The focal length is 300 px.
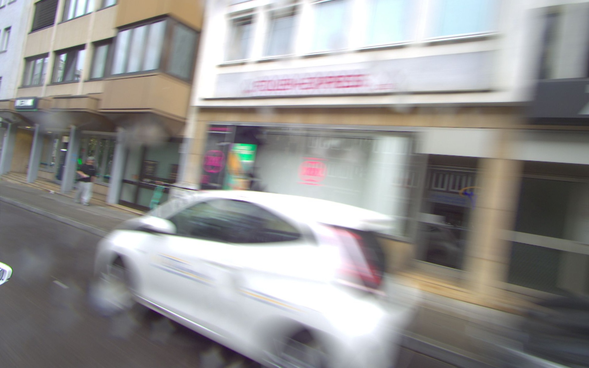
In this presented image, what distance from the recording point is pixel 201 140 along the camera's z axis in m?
8.51

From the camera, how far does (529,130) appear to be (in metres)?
4.79

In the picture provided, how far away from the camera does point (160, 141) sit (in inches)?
388

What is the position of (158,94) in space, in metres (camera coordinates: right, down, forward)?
(-3.74, -2.57, 8.25)

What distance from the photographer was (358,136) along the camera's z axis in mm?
6829

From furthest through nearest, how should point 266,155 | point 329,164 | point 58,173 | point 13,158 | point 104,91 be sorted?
point 13,158
point 58,173
point 104,91
point 266,155
point 329,164

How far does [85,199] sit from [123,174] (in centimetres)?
144

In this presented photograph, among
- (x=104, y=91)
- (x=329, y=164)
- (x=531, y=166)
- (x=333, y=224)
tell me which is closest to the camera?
(x=333, y=224)

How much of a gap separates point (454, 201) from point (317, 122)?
14.7 ft

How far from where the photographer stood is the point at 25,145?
1679 cm

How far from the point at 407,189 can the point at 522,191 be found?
92.4 inches

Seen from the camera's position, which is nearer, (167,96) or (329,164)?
(329,164)

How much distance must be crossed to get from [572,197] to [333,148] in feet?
14.3

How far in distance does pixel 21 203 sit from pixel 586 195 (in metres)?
13.7

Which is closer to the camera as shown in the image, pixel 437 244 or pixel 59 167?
pixel 437 244

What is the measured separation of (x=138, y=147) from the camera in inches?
435

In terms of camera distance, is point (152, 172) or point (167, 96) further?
point (152, 172)

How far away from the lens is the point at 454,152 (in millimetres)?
5260

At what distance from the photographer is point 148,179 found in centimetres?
993

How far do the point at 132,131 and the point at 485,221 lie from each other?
1017 centimetres

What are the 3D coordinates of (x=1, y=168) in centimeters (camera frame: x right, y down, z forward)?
(-1579, -125, 1621)

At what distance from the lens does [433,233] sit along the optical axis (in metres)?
8.45

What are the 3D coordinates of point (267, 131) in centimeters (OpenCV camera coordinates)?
(-75, -157, 807)
